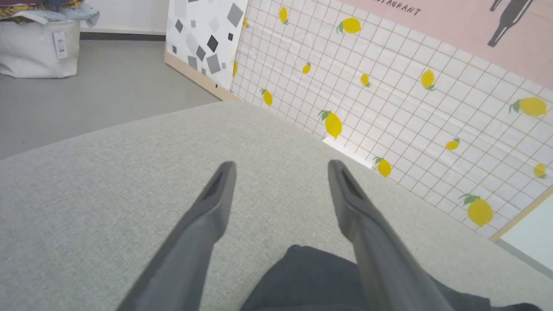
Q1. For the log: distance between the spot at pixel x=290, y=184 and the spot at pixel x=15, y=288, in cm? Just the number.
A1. 27.5

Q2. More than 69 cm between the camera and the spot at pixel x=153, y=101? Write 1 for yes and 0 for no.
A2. 1

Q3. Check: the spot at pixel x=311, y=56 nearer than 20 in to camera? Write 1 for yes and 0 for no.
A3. 0

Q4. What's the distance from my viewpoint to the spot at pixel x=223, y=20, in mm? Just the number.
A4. 1073

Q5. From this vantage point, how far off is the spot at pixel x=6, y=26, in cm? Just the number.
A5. 76.8

